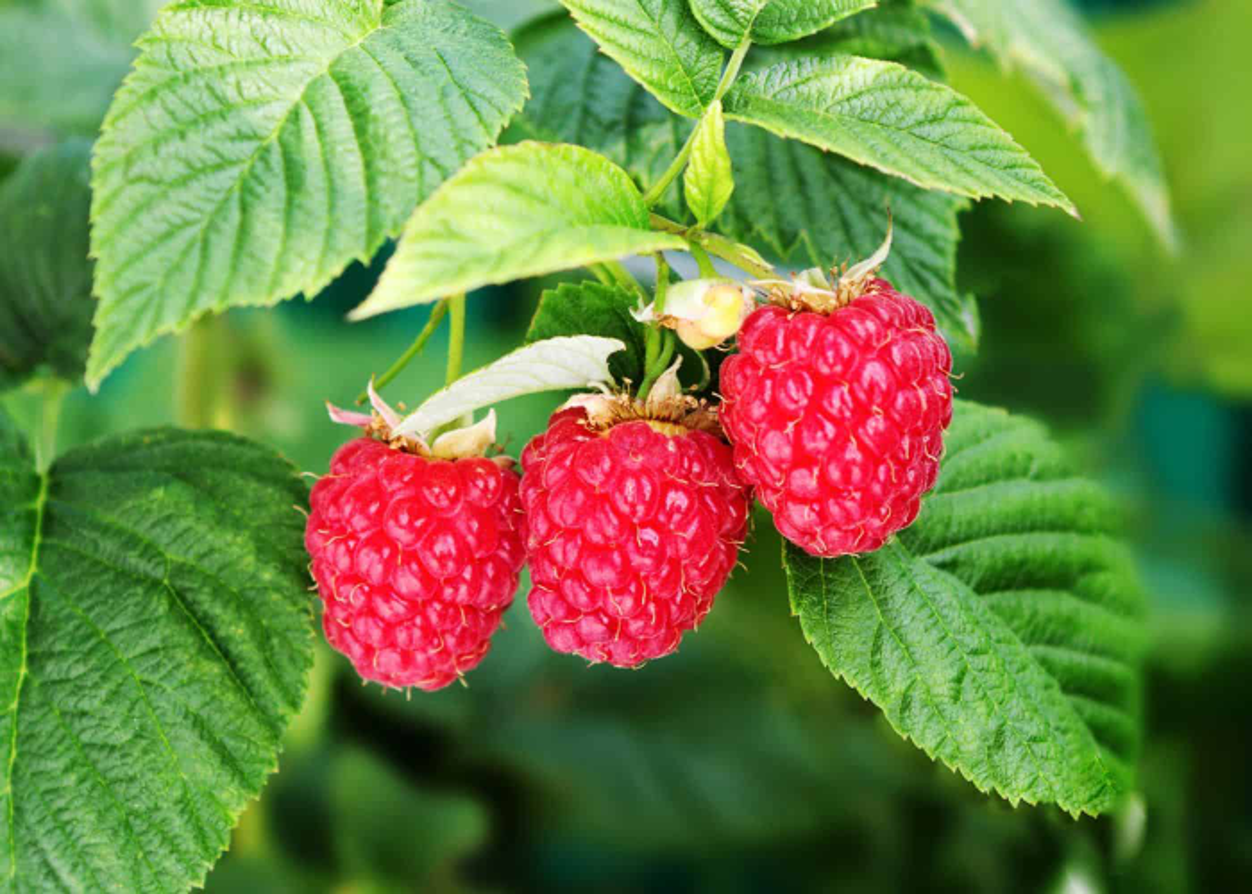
farther of the spot at (x=58, y=294) and the thin stem @ (x=691, y=138) - the spot at (x=58, y=294)
the raspberry @ (x=839, y=415) depth from viewpoint - 155 millimeters
far object the spot at (x=982, y=147) vs the large leaf @ (x=993, y=623) - the large leaf @ (x=993, y=623)
the spot at (x=483, y=526) observed depth - 167 millimeters
distance camera to the spot at (x=399, y=70) - 154 millimeters
estimated 3D distance, the thin stem @ (x=691, y=138) to the raspberry @ (x=839, y=415) - 26 millimeters
